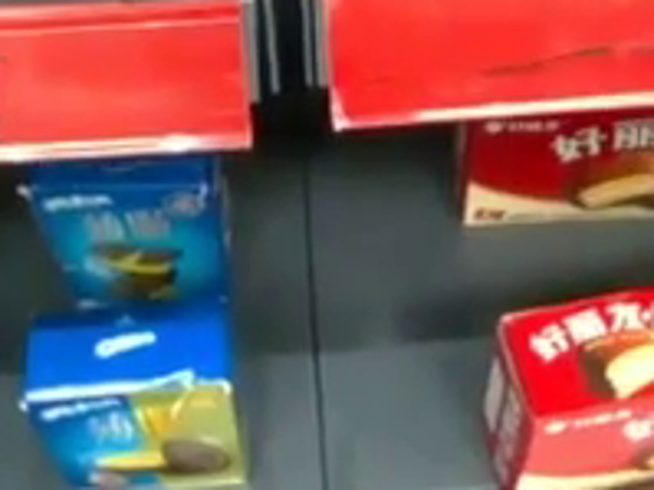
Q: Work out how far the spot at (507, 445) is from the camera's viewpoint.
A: around 59.4 cm
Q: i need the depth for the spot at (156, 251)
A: around 60.7 cm
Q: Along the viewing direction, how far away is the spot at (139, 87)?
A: around 26.5 cm
